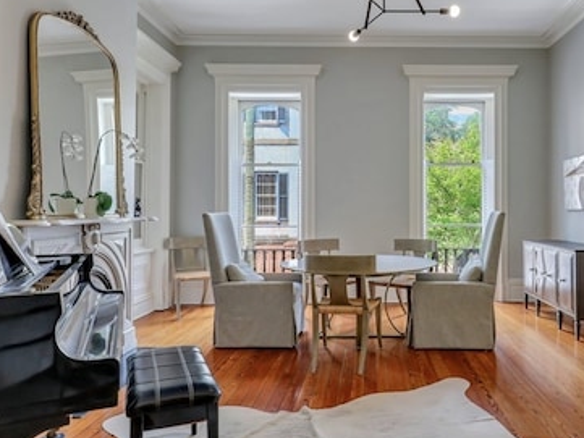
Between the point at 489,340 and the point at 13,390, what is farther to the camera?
the point at 489,340

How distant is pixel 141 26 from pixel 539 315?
4.88 m

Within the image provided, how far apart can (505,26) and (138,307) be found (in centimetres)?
494

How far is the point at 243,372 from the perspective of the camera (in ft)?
11.5

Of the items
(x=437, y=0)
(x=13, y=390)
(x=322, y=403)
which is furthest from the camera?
(x=437, y=0)

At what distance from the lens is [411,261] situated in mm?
3840

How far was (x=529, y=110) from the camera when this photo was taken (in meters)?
5.37

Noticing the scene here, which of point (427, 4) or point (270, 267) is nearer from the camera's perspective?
point (427, 4)

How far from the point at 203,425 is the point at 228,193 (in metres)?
3.45

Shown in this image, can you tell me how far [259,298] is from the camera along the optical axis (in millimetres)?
3955

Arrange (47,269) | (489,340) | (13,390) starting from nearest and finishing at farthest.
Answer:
(13,390)
(47,269)
(489,340)

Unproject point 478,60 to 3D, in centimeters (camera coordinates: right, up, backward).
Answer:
(219, 186, -543)

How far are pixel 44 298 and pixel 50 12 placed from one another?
2.32 m

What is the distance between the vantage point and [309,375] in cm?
335

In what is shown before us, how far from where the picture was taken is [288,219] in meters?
5.97

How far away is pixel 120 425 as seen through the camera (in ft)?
9.08

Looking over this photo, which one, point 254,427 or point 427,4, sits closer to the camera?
point 254,427

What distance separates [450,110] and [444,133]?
29cm

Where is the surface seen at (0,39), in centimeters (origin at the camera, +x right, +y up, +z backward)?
(-149, 94, -283)

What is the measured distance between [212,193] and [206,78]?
4.37ft

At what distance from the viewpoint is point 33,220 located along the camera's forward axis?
2.93 m

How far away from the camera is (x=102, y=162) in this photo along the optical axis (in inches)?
148

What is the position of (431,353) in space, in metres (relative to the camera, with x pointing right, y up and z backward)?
(1.09, -1.04, -3.69)
